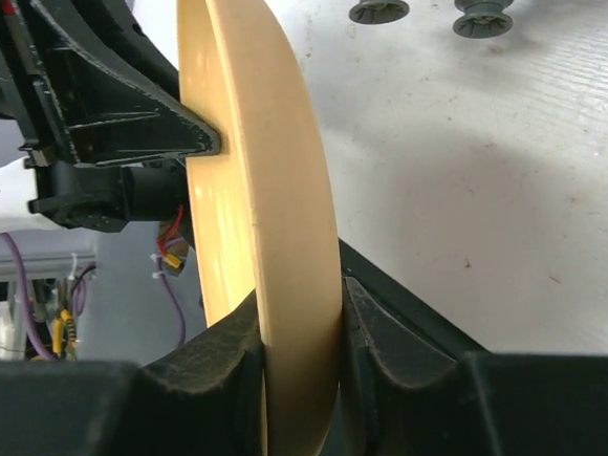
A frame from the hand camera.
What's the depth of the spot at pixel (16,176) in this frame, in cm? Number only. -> 44.1
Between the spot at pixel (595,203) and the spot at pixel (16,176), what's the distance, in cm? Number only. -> 47.7
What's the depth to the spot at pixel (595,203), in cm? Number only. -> 21.6
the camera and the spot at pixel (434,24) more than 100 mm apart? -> Yep.
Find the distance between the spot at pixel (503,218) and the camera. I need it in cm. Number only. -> 25.2
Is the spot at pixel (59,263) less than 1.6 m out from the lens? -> Yep.
